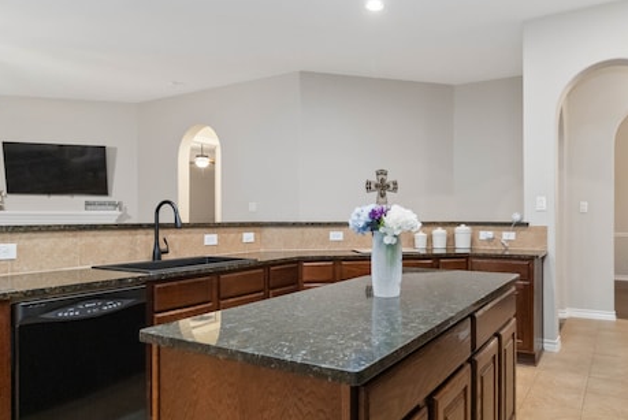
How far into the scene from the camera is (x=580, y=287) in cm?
492

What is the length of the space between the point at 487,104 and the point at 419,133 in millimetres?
872

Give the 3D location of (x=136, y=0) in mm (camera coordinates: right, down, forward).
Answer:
(-1331, -1580, 3775)

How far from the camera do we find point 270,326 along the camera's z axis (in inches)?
53.2

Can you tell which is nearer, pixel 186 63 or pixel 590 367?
pixel 590 367

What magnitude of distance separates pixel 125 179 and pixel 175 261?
421 centimetres

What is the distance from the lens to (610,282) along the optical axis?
476cm

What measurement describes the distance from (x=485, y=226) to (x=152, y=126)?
16.1 ft

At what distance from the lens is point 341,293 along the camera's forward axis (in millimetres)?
1875

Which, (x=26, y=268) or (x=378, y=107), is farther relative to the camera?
(x=378, y=107)

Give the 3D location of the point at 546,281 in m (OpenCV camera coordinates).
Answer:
(1.92, 0.59, 3.68)

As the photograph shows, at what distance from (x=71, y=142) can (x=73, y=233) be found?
462 centimetres

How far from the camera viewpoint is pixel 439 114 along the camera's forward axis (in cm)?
558

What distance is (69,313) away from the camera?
2.11 m

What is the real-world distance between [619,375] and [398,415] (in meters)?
2.88

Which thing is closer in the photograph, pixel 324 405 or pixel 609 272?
pixel 324 405

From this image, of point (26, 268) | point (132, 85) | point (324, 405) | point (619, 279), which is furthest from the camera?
point (619, 279)

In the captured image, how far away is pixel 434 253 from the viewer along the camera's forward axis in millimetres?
3797

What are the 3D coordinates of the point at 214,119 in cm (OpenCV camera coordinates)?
(-125, -114, 619)

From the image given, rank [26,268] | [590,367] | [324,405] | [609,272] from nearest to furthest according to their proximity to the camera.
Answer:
[324,405], [26,268], [590,367], [609,272]

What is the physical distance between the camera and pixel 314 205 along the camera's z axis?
5257mm

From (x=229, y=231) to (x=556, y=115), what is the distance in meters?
2.87

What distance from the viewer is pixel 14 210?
6.61m
